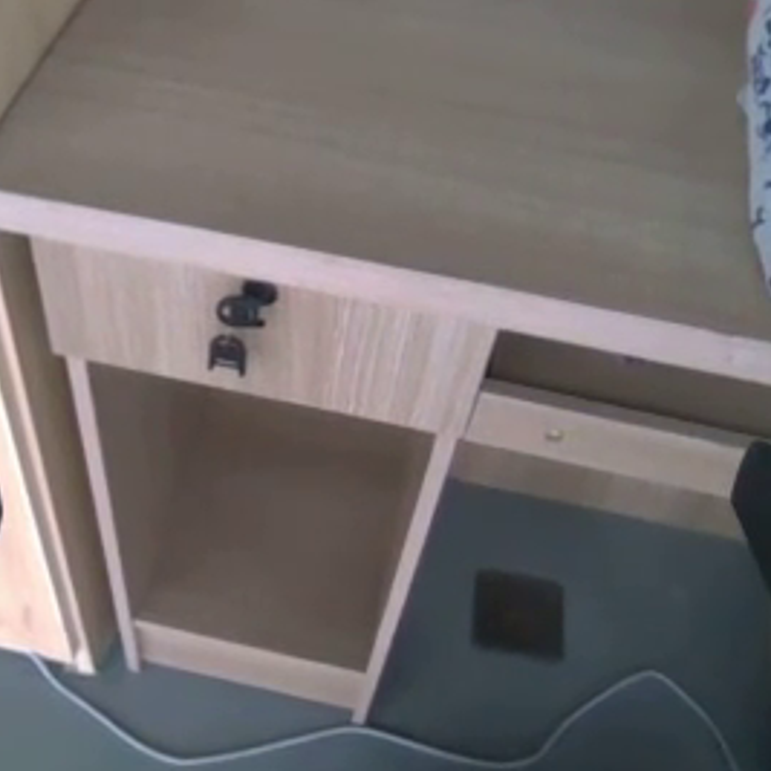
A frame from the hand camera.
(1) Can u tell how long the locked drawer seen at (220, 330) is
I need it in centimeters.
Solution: 27.6
